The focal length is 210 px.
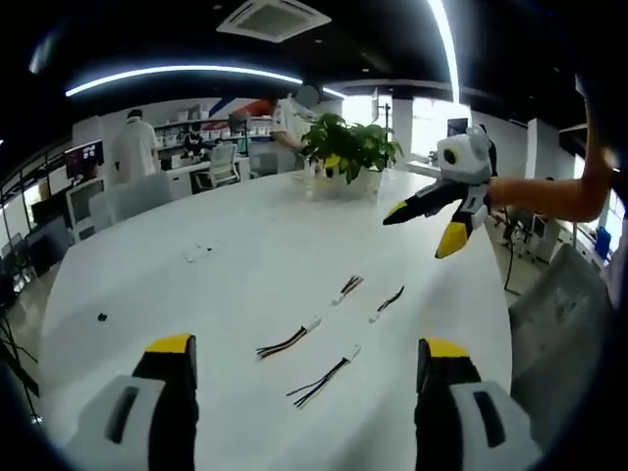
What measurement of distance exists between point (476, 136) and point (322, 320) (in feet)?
1.047

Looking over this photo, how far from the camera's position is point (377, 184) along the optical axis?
719 mm

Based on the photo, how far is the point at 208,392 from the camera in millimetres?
153

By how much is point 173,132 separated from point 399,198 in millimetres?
5924

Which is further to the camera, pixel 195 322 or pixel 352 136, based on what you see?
pixel 352 136

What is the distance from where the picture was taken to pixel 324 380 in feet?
0.589

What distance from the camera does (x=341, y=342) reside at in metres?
0.224

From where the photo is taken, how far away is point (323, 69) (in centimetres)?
383.8

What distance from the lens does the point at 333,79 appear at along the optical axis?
4.371 m

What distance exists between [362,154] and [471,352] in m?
0.663

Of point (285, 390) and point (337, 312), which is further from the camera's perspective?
point (337, 312)

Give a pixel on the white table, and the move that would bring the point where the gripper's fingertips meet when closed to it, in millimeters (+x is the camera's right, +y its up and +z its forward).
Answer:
[245, 245], offset (-141, 44, 310)

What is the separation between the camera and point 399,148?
0.708 meters

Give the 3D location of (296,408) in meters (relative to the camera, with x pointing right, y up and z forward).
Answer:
(-0.015, -0.157, 0.150)

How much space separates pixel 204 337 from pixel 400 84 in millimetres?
6164

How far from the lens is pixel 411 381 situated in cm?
16.8

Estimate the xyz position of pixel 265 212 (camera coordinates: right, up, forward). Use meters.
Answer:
(-0.144, 0.092, 0.621)

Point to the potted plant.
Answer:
[351,152]

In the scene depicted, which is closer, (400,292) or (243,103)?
(400,292)
